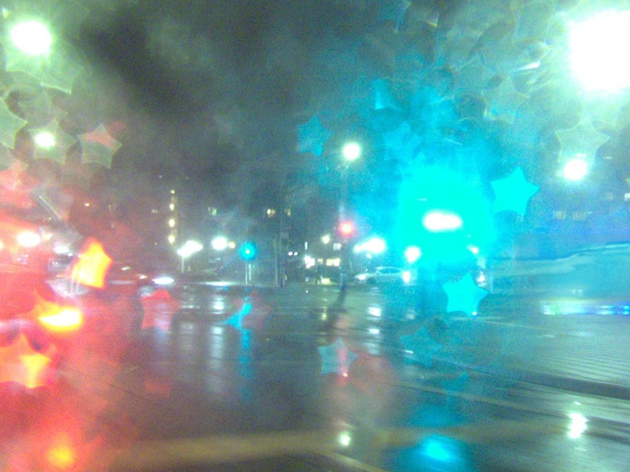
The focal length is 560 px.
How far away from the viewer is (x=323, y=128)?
2110 millimetres

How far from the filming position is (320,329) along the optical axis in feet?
46.2

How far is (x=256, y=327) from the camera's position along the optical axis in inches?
539

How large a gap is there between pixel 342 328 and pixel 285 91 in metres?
12.6

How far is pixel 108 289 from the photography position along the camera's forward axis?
71.8ft

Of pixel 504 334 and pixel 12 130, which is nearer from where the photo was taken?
pixel 504 334

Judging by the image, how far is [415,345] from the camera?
11727 mm

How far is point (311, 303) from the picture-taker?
72.0ft

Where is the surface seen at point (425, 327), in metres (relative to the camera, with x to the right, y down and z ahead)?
(2.91, 2.36, 15.12)

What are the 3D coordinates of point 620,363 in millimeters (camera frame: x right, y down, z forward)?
(4517, 1855, 8682)

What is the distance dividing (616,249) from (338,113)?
287 ft

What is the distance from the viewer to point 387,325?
15535mm

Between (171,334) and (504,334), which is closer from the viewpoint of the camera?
(171,334)

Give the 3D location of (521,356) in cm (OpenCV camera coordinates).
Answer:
(343, 197, 963)

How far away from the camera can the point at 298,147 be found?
7.11ft

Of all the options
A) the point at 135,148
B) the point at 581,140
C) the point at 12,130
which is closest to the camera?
the point at 12,130

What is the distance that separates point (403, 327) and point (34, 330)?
10732 mm

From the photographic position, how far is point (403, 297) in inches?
1015

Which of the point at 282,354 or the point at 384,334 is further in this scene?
the point at 282,354

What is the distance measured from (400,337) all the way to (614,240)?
6543 centimetres

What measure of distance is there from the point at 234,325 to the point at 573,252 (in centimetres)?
1173

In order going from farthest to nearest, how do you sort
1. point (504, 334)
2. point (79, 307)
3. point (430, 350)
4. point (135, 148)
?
point (135, 148)
point (504, 334)
point (430, 350)
point (79, 307)

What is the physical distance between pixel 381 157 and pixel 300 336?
64.9m
